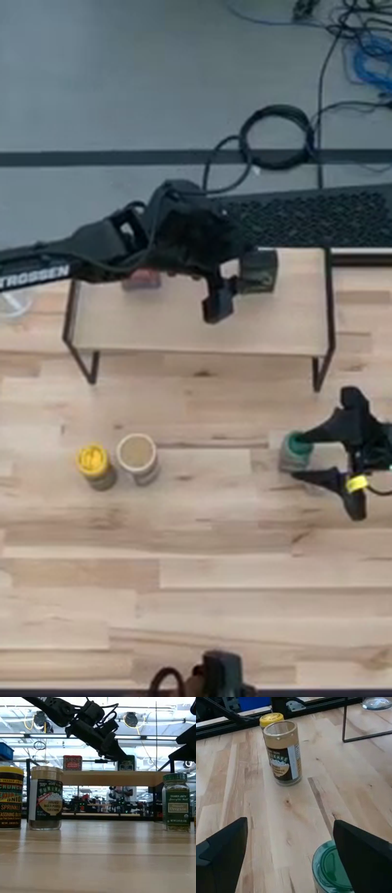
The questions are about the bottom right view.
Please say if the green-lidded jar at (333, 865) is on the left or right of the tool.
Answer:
Right
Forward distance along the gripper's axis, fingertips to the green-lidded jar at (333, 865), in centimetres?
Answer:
0.5 centimetres
